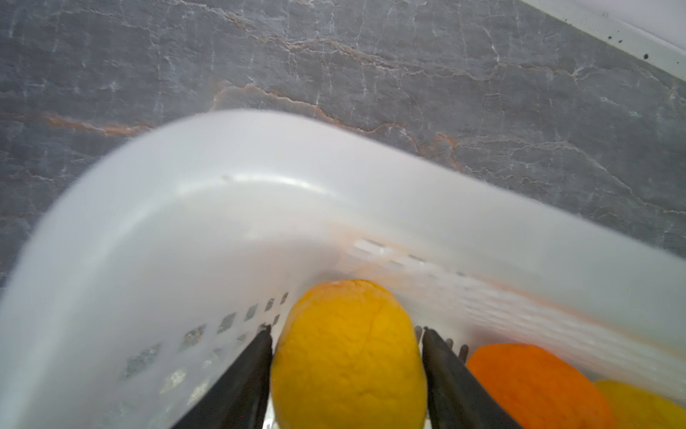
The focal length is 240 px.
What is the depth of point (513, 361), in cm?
11.1
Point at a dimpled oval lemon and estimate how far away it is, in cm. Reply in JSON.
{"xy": [348, 379], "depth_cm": 7.3}
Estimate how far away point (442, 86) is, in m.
0.155
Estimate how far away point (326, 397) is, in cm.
7.2
